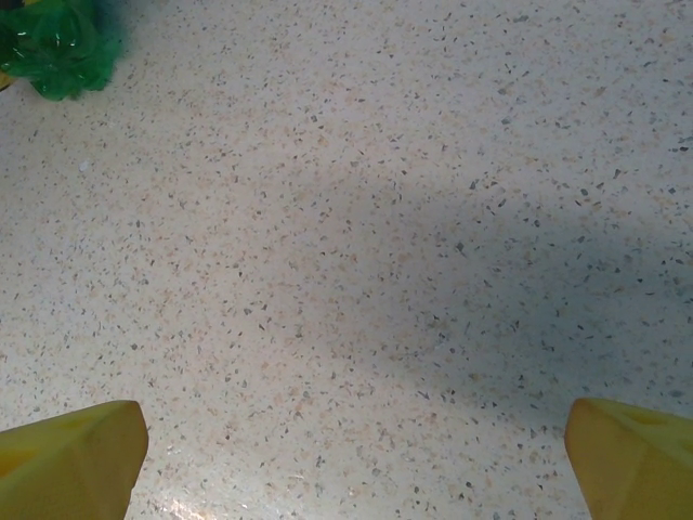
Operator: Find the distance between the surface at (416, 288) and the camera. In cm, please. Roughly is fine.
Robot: The surface at (416, 288) sits about 20 cm away.
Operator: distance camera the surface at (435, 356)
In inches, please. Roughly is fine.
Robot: Roughly 7 in from the viewpoint.
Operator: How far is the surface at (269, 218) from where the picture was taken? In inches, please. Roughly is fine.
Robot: Depth: 9 in.
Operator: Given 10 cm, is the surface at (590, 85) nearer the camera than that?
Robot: No
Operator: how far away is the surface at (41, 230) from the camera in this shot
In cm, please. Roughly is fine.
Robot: Roughly 28 cm.
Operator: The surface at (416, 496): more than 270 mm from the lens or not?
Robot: No
